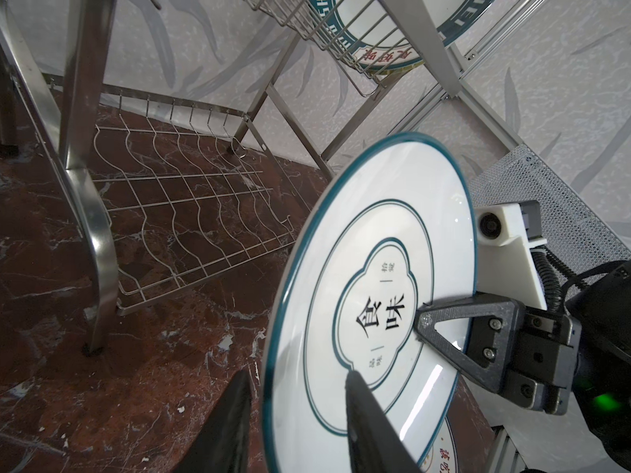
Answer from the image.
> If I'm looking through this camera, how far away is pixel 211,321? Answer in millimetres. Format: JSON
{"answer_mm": 322}
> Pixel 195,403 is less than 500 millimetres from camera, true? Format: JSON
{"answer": true}
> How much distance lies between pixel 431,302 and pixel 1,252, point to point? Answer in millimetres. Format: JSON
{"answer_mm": 376}
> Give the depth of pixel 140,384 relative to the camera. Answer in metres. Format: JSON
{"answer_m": 0.245}
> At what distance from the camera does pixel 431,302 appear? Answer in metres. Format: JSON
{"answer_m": 0.206}
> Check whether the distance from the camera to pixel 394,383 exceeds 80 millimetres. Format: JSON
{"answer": true}
